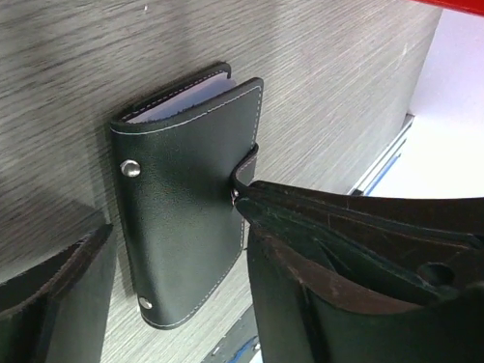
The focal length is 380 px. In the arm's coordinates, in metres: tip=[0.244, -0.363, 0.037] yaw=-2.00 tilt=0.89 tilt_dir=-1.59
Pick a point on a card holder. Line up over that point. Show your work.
Card holder: at (175, 158)
Spot straight below the gripper: (170, 225)
Error right in the picture ~ 0.003 m
Error up in the picture ~ 0.029 m
Picture right, in the arm's axes = (cos(yaw), sin(yaw)) = (cos(-2.00), sin(-2.00)) = (-0.416, -0.909)
Picture up, in the arm's axes = (-sin(yaw), cos(yaw)) = (0.909, -0.416)
Move = error right * picture right + error up * picture up = 0.003 * (-0.416, -0.909) + 0.029 * (0.909, -0.416) = (0.025, -0.015) m
New position = tip + move = (0.244, -0.363) + (0.025, -0.015) = (0.269, -0.378) m
Distance to move = sqrt(0.025**2 + (-0.015)**2) = 0.029 m
Lined up already (within 0.02 m)? 0.029 >= 0.02, so no
